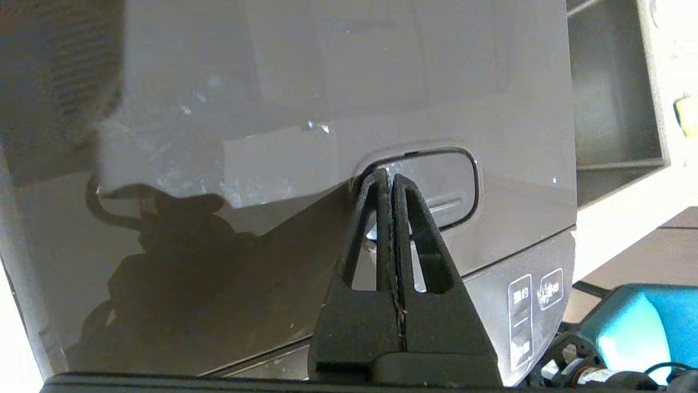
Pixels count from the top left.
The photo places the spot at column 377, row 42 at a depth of 16 cm.
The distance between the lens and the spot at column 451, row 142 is 18 cm.
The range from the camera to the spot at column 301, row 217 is 15 cm.
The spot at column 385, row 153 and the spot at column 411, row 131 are 2 cm apart.
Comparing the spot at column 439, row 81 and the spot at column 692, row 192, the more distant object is the spot at column 692, row 192.
